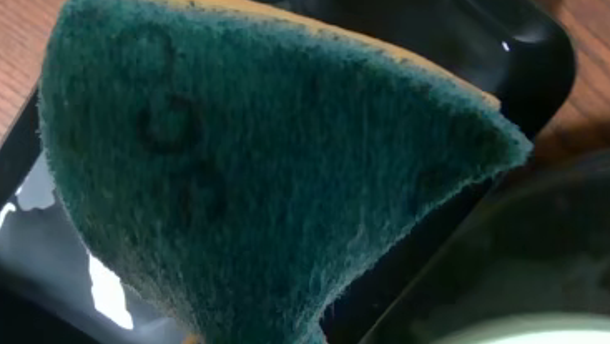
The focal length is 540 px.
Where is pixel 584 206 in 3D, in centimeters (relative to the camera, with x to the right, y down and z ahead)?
(14.4, 1.8, 29.7)

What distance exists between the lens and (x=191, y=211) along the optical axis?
71mm

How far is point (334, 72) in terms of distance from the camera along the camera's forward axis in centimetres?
7.0

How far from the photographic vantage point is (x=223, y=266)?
7.3 cm

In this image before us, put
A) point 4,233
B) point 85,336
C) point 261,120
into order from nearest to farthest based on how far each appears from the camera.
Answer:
point 261,120
point 4,233
point 85,336

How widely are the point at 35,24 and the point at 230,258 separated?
0.723 feet

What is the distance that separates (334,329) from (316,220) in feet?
0.75

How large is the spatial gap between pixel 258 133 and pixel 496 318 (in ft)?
0.92

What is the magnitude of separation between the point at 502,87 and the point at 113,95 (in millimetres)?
243

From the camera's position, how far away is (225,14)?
70 millimetres

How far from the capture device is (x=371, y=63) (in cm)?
7.2

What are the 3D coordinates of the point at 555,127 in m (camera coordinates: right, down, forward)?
(0.128, -0.023, 0.292)

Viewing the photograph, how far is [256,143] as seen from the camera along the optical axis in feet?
0.23

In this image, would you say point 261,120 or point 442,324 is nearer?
point 261,120

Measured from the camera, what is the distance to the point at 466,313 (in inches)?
12.07

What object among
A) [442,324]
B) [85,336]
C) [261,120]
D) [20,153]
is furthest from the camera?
[442,324]

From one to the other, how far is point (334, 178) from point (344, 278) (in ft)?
0.05

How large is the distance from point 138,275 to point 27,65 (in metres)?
0.21

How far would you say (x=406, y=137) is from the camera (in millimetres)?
73

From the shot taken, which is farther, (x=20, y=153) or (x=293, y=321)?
(x=20, y=153)

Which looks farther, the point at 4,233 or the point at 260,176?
the point at 4,233

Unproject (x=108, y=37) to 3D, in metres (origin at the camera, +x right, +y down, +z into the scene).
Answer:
(-0.026, -0.018, 0.070)

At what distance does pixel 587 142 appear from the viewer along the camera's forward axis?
0.980ft
